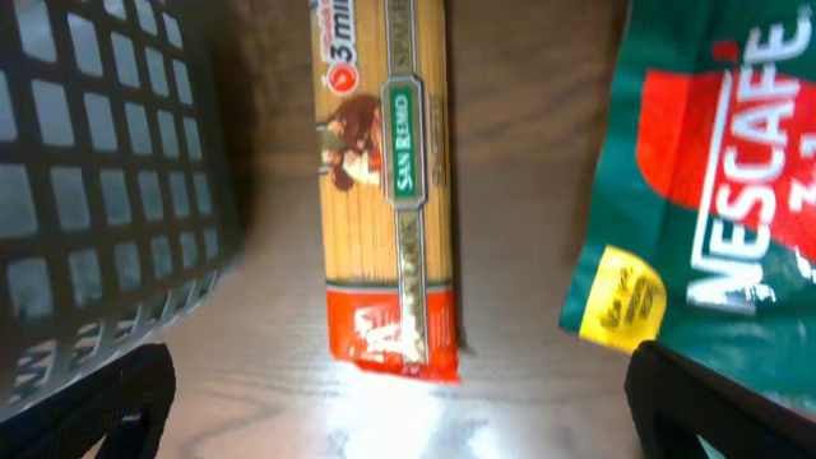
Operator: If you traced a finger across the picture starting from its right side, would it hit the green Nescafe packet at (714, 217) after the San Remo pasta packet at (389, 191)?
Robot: No
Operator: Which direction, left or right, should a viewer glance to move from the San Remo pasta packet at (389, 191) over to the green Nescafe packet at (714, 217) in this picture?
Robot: Right
